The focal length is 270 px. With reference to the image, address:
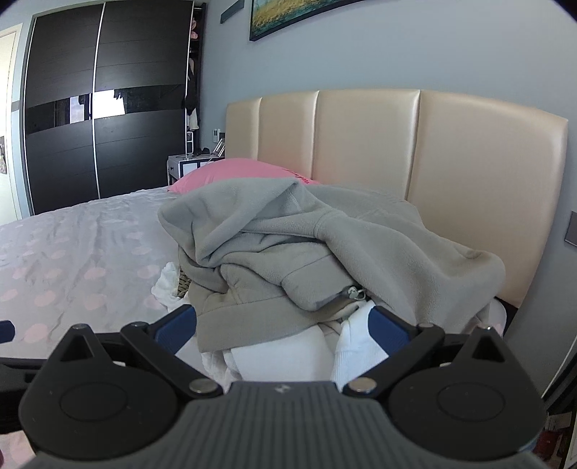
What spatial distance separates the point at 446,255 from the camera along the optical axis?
427 millimetres

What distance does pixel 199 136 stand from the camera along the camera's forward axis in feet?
8.057

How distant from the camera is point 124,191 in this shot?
7.182 ft

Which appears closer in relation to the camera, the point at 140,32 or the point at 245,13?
the point at 245,13

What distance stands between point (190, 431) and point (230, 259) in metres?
0.398

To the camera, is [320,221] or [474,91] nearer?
[320,221]

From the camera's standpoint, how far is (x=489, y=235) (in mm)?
606

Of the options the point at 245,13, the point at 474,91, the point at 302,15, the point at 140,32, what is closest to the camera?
the point at 474,91

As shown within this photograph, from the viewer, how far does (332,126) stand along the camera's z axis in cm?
100.5

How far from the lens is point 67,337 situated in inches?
2.61

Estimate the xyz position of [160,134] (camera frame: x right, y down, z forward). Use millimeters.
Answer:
(-1178, -1025, 2210)

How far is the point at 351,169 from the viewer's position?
3.232ft

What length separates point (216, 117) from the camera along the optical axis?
206.8cm

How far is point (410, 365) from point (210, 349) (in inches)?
14.74

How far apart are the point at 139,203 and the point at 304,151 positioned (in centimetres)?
86.7

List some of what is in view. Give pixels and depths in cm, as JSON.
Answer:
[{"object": "headboard", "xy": [469, 162], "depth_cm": 61.1}, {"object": "grey hoodie", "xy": [325, 253], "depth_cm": 40.5}, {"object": "white clothes", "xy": [289, 352], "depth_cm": 33.8}]

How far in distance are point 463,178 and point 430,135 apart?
0.550 ft

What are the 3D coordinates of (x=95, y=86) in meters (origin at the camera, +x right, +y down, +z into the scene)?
(-1.693, -1.392, 1.645)
